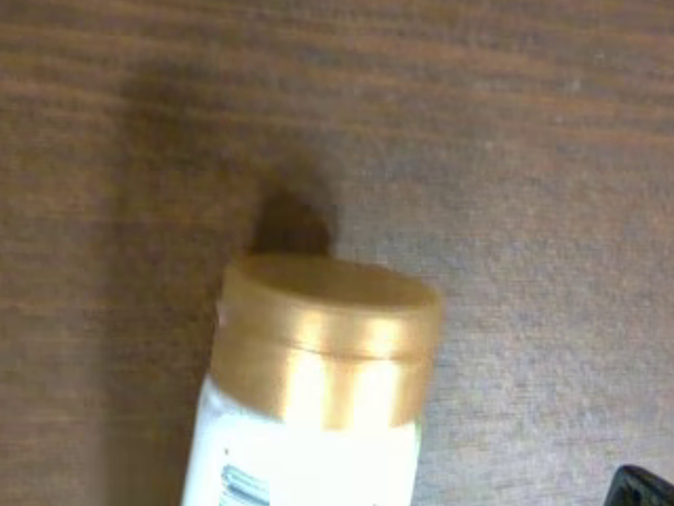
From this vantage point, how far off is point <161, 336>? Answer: 0.167 meters
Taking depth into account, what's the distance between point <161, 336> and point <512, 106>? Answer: 0.109 meters
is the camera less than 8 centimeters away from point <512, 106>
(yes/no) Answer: No
